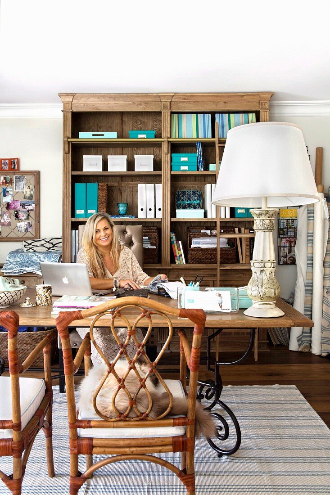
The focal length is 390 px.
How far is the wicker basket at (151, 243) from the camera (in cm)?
385.2
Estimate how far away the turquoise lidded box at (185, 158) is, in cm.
378.3
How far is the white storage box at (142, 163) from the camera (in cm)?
384.0
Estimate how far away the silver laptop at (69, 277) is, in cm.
205.5
